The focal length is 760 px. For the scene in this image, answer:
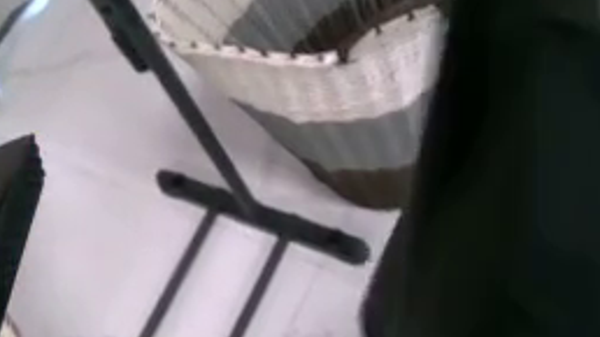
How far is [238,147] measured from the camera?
1.333 metres

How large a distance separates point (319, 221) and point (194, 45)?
0.427 metres

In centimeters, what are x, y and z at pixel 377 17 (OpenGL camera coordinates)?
(12.9, 24.5, -124.7)

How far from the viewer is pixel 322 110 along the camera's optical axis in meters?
0.921

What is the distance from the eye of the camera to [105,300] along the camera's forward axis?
1247 mm

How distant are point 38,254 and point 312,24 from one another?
0.626 metres

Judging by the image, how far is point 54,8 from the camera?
1.626 meters

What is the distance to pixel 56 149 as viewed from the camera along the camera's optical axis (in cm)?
143.0

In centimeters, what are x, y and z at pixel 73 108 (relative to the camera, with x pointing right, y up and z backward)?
(-44.4, 11.7, -147.3)

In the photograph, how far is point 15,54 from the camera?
5.180ft

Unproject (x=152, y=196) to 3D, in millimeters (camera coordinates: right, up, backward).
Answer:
(-260, -52, -1331)

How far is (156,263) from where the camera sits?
1261mm

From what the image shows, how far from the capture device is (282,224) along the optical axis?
122.5 cm

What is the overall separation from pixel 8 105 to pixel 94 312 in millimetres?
519

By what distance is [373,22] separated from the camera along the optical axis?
4.106ft
